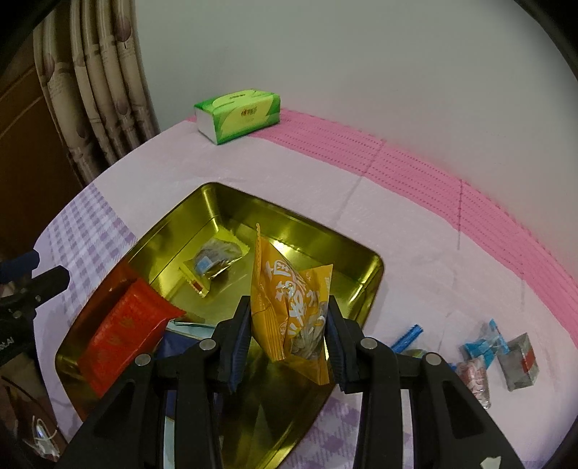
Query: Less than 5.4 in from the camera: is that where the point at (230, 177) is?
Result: No
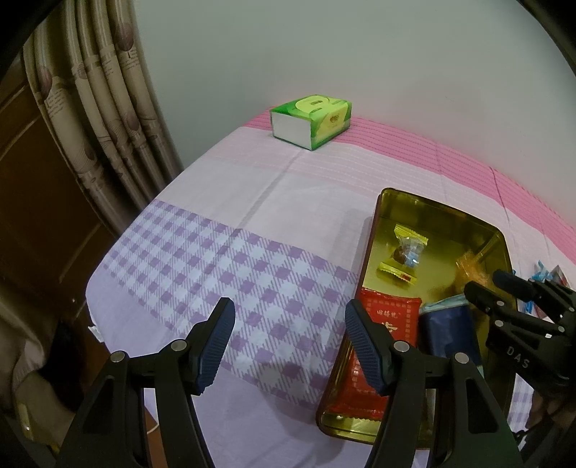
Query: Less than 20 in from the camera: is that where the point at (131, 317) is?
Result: Yes
